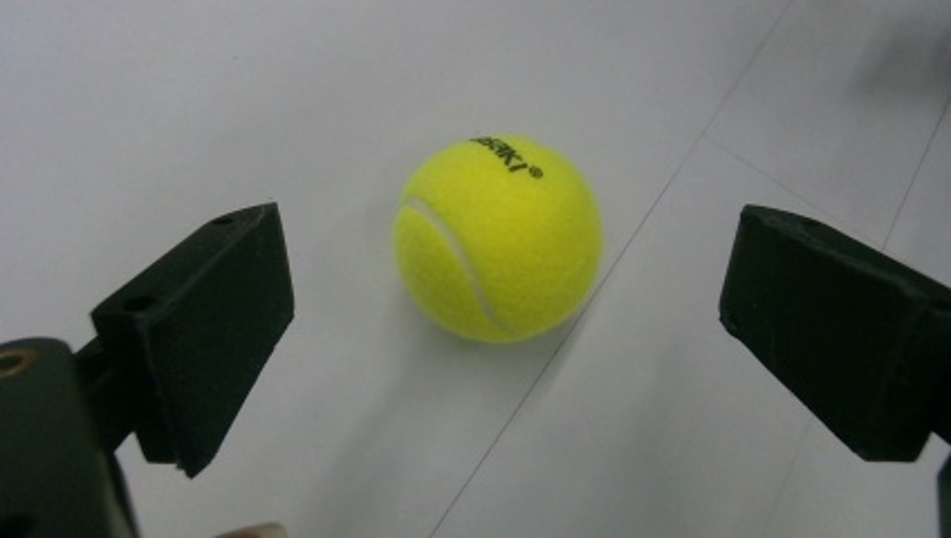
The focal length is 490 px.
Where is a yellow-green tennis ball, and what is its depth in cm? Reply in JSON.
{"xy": [496, 234], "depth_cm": 12.9}
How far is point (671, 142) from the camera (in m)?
0.22
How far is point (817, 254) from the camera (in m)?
0.07
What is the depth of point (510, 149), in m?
0.14
